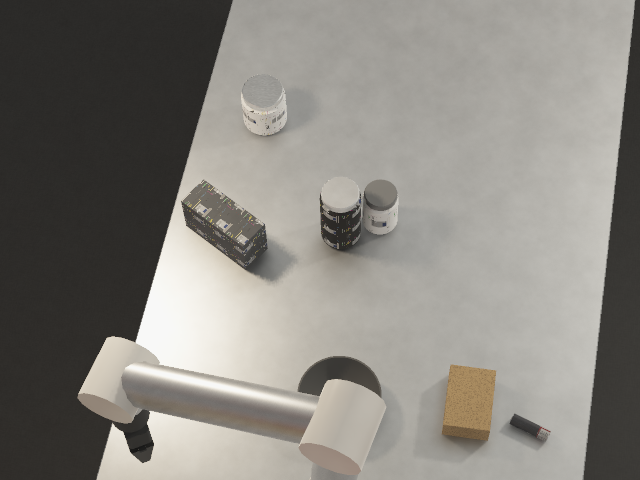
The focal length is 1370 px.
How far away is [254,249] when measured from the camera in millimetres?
2533

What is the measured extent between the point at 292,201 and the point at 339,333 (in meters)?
0.294

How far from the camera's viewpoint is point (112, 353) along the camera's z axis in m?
2.003

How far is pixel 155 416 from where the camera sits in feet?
7.958

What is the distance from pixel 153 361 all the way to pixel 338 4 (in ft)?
3.655

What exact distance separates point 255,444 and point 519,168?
0.754 meters

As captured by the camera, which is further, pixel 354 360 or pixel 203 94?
pixel 203 94

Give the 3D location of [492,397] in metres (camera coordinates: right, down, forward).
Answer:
(0.301, 0.275, 2.380)

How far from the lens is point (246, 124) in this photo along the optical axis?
270.1 cm

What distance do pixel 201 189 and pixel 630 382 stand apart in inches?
56.07

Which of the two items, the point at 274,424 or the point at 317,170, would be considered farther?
the point at 317,170

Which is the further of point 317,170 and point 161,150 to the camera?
point 161,150

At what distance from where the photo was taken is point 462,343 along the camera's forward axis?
8.142 feet

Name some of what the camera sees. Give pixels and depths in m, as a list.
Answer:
- box [469, 402]: 2.377 m

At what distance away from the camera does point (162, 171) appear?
12.380 feet

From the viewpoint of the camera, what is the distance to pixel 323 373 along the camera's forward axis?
7.998 ft

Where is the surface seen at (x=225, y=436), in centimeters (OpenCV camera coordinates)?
(-16.6, 34.6, 240.5)

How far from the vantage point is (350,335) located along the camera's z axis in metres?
2.494
